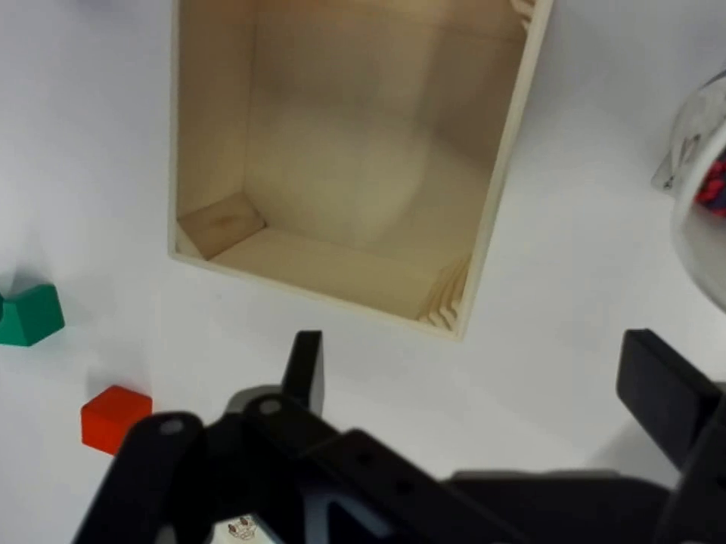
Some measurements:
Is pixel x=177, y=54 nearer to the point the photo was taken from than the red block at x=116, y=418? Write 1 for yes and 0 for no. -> 1
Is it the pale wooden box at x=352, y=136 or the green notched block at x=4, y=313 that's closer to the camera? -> the pale wooden box
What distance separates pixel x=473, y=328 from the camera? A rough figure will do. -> 11 inches
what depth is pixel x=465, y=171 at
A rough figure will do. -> 10 inches
